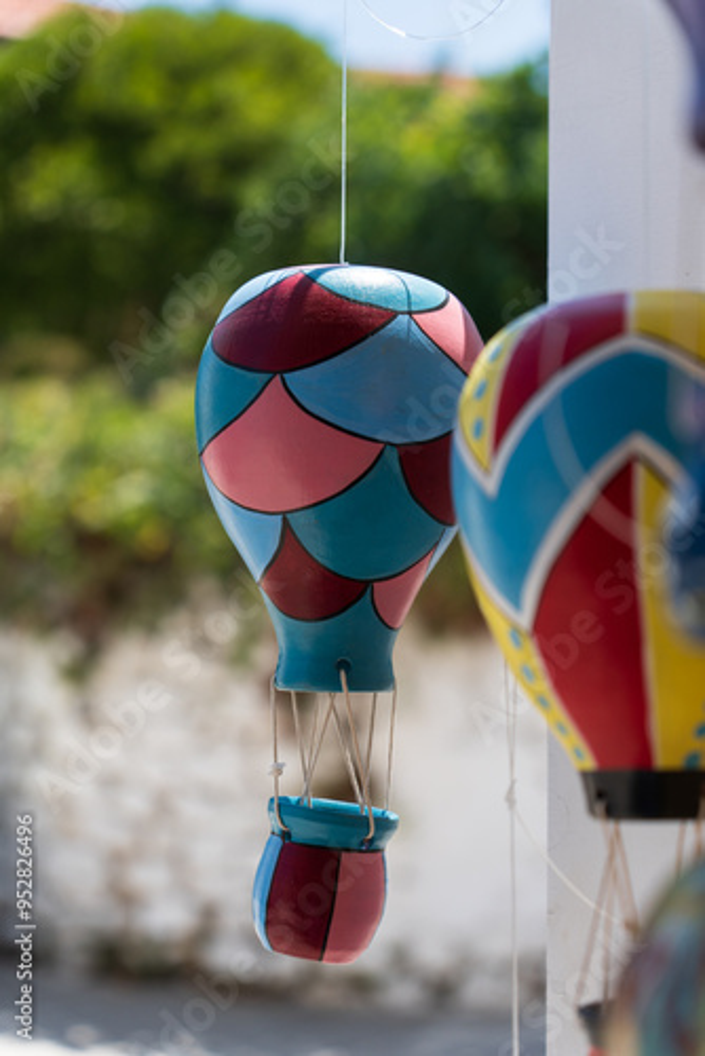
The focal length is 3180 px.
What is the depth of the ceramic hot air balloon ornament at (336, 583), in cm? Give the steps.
Edges: (363, 267), (262, 947)
Physical size ≈ 27.3 cm
Size in the image = √((363 − 262)² + (947 − 267)²) = 687 px
Depth = focal length × physical size ÷ size in the image = 3180 × 27.3 ÷ 687 = 126.4 cm
